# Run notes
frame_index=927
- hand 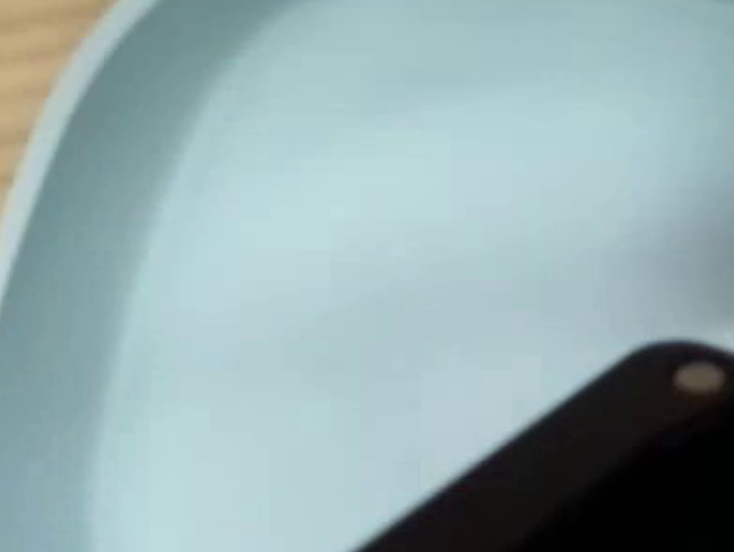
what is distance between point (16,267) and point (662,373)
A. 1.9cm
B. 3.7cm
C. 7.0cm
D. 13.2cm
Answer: D
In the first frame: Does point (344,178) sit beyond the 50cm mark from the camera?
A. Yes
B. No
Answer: B
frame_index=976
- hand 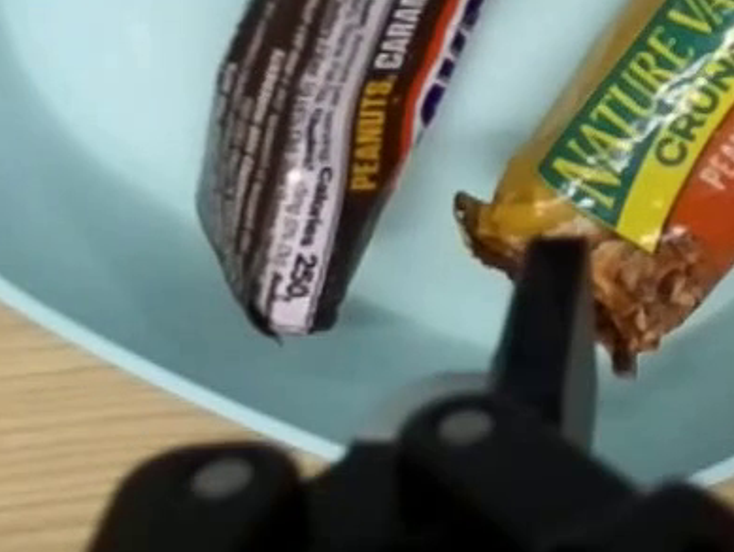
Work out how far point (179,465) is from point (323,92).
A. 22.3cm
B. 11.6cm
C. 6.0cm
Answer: B
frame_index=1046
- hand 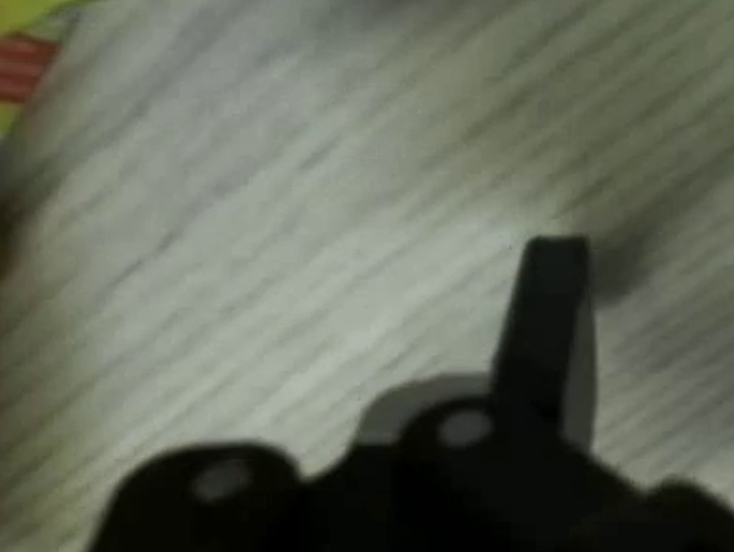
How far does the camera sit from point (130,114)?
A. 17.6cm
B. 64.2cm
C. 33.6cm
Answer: A
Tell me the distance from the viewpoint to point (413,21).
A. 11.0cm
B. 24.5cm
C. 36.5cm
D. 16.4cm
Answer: D
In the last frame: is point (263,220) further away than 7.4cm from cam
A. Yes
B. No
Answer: A
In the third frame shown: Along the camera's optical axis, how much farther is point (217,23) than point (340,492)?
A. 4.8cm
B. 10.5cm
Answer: A
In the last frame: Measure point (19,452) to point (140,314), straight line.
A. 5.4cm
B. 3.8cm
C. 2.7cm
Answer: C
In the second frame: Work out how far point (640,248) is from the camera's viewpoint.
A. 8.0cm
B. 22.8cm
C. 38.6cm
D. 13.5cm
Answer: B
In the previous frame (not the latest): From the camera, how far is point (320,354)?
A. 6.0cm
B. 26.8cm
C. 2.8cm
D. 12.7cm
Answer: B
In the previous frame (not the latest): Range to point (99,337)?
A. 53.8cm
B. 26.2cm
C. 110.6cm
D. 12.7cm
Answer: B
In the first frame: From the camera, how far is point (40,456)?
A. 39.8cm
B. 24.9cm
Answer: B
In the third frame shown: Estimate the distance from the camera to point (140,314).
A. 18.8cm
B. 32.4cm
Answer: A
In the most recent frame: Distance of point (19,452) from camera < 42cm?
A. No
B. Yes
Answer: B
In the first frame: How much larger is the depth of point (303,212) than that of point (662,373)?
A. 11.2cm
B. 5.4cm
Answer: A
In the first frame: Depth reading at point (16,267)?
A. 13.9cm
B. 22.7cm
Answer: B
